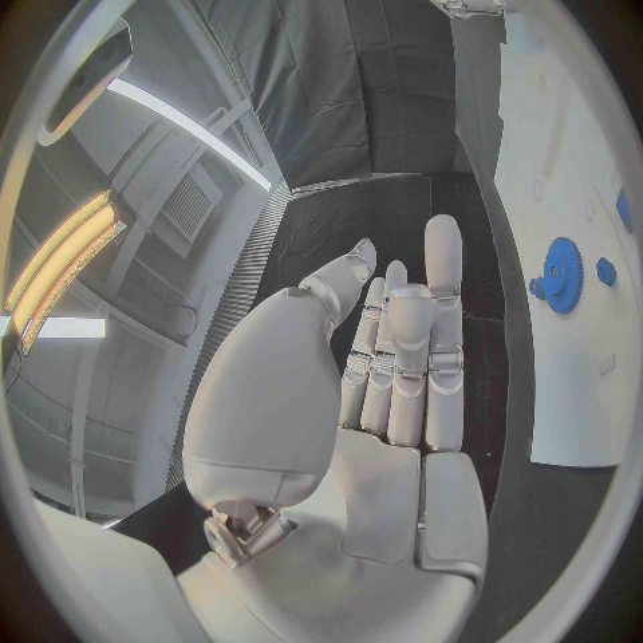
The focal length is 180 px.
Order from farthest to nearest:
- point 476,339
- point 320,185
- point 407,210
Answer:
point 320,185 > point 407,210 > point 476,339

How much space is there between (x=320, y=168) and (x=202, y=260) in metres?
1.339

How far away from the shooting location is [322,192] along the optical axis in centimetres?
113.3

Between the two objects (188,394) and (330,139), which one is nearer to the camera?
(330,139)

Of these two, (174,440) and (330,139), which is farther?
(174,440)

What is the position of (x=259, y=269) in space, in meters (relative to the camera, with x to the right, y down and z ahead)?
(-0.459, -0.300, 1.209)

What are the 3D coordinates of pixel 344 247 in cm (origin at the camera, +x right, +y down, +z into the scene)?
(10.4, -31.5, 90.7)

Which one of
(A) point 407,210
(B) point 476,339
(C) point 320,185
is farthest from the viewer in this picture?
(C) point 320,185

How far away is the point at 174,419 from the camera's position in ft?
4.197

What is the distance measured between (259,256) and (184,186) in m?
1.039

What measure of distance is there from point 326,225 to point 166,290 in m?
1.539

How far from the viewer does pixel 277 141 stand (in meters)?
0.913

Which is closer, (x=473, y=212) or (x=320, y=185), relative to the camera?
(x=473, y=212)

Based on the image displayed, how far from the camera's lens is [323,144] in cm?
89.1

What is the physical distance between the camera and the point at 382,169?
37.44 inches

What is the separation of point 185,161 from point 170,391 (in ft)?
5.370

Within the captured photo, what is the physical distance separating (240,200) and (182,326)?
1254mm

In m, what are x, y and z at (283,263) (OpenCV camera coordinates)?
(-0.252, -0.293, 1.067)

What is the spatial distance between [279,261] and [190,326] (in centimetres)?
112.1

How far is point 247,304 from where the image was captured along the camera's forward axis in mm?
1170

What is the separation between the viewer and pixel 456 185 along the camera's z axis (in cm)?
76.8

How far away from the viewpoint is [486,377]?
535 millimetres

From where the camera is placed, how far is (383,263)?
79.2cm
